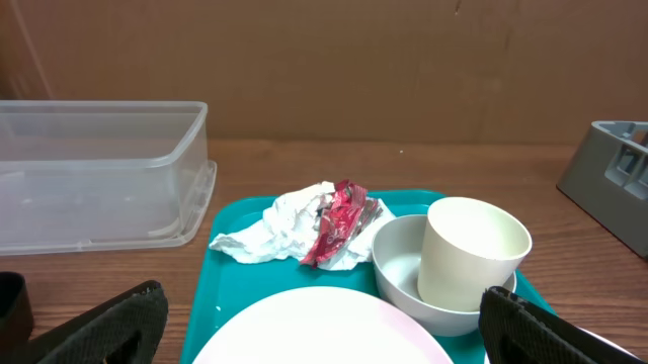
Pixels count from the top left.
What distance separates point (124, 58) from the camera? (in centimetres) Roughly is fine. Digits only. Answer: 53
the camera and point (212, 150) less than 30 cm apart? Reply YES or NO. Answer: NO
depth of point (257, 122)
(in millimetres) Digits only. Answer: 591
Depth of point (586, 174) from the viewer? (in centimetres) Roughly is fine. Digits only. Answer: 45
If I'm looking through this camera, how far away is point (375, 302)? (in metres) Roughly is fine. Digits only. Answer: 0.27
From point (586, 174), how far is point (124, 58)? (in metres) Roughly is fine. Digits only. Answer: 0.72
